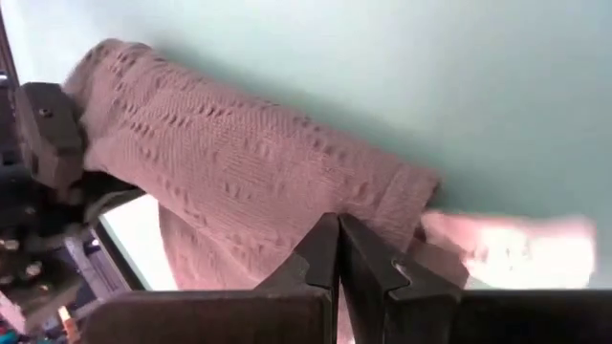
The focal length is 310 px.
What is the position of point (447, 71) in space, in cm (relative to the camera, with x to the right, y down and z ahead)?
(5.4, -4.0, 11.9)

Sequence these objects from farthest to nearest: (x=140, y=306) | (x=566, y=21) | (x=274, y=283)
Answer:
(x=566, y=21), (x=274, y=283), (x=140, y=306)

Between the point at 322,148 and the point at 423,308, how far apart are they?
0.232ft

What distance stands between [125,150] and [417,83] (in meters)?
0.139

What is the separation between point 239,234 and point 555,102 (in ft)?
0.388

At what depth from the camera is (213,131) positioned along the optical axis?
12.8 cm

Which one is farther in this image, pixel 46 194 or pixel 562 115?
pixel 46 194

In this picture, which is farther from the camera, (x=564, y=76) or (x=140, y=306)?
(x=564, y=76)

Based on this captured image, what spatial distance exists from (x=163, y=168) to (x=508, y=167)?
141mm

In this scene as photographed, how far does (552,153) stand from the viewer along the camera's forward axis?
104 millimetres

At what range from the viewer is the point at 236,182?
12.1cm

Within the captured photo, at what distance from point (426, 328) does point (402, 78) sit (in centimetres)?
11.1

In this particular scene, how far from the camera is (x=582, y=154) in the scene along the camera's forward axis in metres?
0.098

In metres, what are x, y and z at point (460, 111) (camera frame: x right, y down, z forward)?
(0.059, -0.025, 0.120)

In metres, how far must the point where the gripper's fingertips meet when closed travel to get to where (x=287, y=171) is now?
0.027

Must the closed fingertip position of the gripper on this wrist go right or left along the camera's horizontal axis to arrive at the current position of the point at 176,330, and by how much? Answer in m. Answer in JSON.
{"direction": "left", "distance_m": 0.026}

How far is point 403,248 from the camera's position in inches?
3.74

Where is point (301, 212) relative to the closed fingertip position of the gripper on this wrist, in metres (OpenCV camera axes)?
(-0.013, -0.006, 0.000)

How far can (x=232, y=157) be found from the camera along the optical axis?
0.123 meters

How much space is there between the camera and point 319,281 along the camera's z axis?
62mm

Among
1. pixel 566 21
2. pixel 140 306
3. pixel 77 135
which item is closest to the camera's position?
pixel 140 306

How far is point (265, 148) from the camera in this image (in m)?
0.117

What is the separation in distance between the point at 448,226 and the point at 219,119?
0.312 feet

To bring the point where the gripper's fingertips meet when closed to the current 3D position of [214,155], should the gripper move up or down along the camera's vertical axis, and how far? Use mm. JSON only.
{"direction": "up", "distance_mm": 27}

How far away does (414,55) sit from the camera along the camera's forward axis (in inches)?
4.97

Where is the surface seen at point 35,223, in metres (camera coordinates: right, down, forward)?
(-0.179, 0.031, 0.201)

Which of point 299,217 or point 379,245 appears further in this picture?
point 299,217
